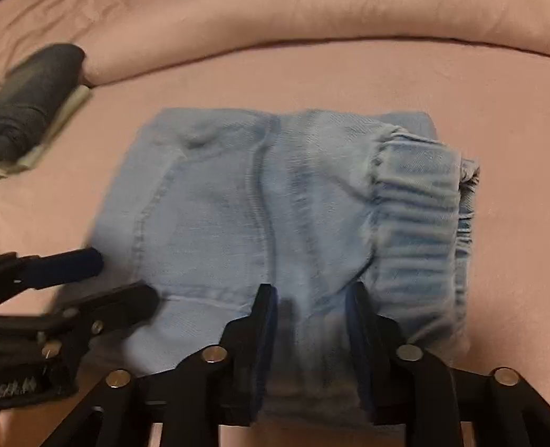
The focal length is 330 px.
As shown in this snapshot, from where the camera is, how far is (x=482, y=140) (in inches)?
7.50

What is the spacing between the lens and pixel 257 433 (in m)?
0.125

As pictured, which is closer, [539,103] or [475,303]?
[475,303]

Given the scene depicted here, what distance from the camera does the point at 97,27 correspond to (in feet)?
2.011

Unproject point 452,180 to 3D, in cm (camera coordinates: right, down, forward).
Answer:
(7.1, -1.7, 11.7)

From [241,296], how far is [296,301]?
28 mm

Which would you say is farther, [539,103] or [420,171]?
[539,103]

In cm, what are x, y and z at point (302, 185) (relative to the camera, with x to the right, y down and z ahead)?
(1.3, -1.8, 15.1)

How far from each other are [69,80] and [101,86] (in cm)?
6.9

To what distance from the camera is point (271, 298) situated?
10.8 cm

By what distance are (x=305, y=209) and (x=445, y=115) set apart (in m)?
0.155

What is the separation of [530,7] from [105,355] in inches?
18.73

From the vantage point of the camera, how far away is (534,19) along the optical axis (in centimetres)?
20.9

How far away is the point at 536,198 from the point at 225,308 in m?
0.189

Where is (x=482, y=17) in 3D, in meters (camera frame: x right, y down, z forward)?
(0.211, -0.216, 0.239)

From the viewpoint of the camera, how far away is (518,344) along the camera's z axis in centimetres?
11.3

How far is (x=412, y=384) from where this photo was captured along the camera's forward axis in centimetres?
6.5

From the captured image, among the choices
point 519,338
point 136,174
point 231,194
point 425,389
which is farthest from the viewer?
point 136,174

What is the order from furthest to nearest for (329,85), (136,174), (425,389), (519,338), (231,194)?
(329,85) > (136,174) > (231,194) > (519,338) > (425,389)

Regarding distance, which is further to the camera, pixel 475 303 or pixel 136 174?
pixel 136 174

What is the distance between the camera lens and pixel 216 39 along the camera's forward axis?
0.379m

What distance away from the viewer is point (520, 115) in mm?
193

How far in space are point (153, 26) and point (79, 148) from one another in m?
0.212
